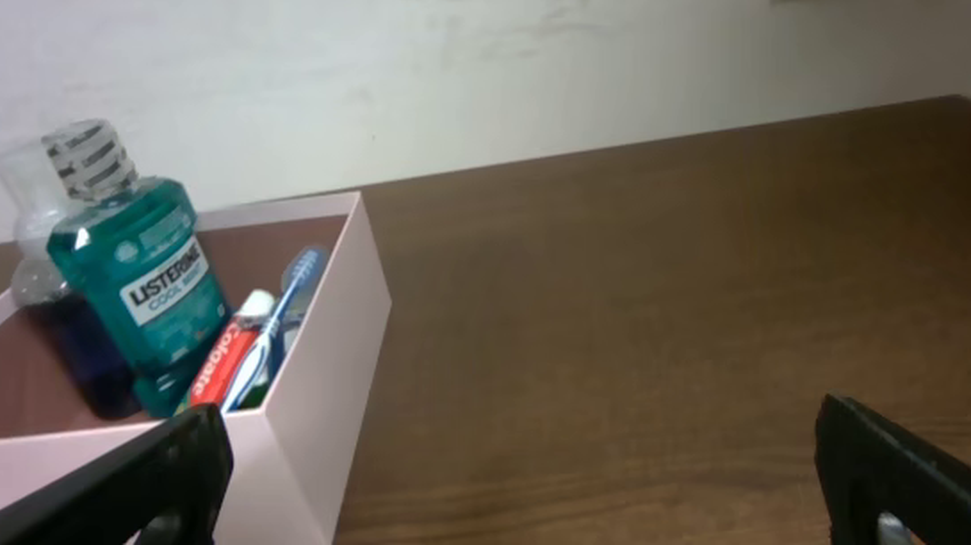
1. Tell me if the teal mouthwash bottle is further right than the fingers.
No
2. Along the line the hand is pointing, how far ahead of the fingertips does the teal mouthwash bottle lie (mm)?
194
